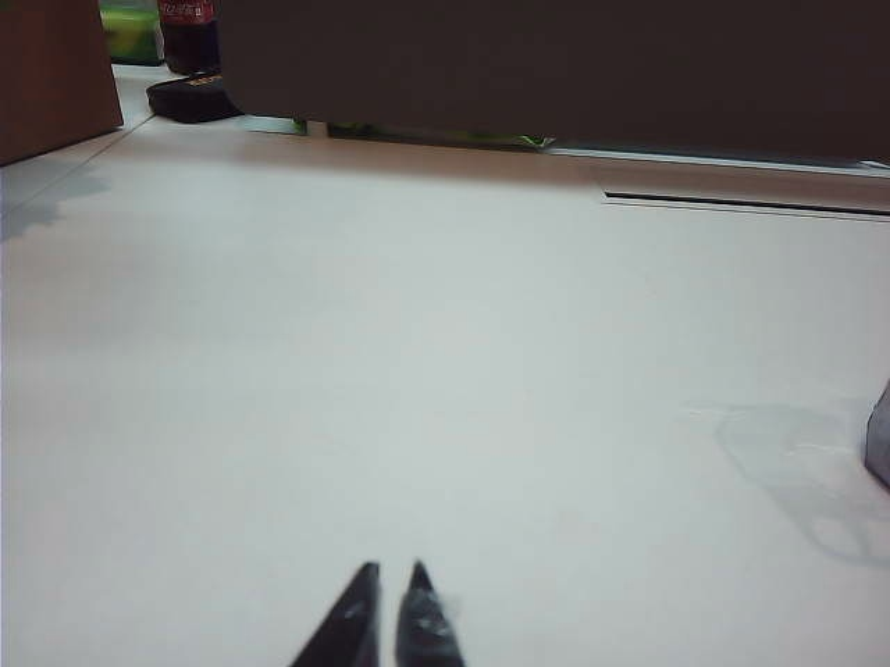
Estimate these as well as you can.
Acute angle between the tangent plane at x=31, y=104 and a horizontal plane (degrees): 90°
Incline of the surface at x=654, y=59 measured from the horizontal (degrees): 87°
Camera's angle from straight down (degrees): 57°
